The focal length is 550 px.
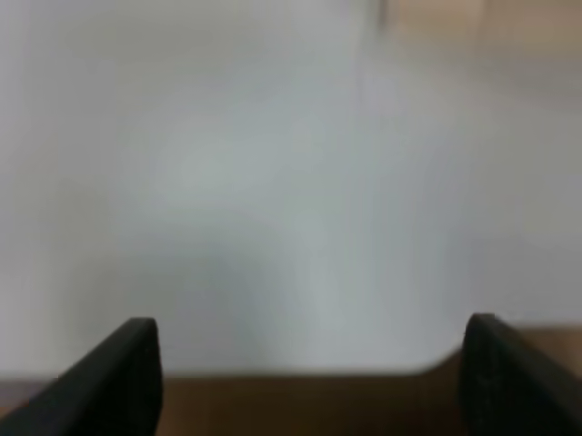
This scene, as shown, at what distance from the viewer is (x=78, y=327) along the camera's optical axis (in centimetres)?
32.2

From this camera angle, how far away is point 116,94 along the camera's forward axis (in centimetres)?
35.5

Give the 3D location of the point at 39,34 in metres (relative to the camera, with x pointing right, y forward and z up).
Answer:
(-0.168, 0.364, 0.122)

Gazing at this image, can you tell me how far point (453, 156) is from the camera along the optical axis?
34.7 centimetres

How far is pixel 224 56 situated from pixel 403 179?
5.55 inches

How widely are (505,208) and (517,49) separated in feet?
0.358

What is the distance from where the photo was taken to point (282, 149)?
1.140 feet

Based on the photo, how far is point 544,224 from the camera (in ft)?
1.108

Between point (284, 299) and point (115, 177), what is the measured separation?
5.08 inches

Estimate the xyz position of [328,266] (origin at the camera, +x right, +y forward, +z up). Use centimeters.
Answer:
(2.0, 33.1, -2.7)

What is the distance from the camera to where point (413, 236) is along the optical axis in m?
0.335

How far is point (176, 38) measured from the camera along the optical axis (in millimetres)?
364

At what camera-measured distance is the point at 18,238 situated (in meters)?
0.334

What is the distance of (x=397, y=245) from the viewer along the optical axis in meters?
0.334

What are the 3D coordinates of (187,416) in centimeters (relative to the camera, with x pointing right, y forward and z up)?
(-6.0, 31.1, -10.9)

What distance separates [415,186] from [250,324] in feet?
0.431

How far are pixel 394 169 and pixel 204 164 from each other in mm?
119

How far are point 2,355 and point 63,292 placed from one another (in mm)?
48
